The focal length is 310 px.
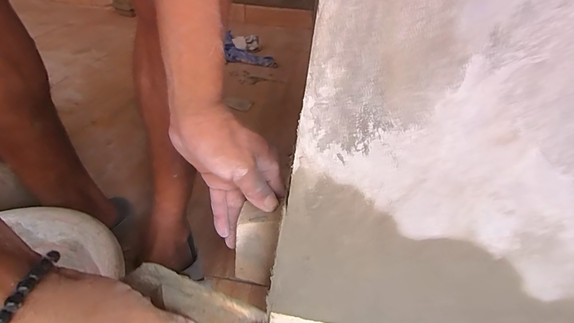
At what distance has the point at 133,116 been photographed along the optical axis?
2.878 ft

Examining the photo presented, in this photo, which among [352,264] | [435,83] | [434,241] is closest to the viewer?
[435,83]

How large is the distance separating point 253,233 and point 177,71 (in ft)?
0.51

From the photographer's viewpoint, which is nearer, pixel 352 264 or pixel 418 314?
pixel 352 264

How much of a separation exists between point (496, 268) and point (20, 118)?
486 millimetres

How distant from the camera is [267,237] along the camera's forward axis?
0.947 ft

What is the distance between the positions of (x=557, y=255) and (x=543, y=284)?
0.03 meters

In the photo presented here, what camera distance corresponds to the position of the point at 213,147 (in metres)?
0.24

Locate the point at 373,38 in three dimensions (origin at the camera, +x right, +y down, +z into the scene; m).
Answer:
(0.043, -0.062, 0.159)

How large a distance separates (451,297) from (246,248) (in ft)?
0.58

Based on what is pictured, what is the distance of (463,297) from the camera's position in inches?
10.57

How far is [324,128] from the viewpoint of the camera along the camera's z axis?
0.19 meters

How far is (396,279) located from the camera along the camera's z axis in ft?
0.86

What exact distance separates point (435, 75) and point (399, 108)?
0.02 m

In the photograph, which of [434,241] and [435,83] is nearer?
[435,83]

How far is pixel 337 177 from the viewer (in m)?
0.21

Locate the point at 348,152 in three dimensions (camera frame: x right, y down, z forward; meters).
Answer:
(0.038, -0.006, 0.199)

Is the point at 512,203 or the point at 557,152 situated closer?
the point at 557,152

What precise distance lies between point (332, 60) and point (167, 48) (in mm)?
144

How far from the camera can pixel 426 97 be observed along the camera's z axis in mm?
175

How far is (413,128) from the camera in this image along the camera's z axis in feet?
0.61

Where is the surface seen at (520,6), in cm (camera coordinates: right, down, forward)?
(10.4, -7.0, 14.6)

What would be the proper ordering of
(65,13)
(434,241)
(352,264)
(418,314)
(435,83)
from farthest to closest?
(65,13) → (418,314) → (352,264) → (434,241) → (435,83)
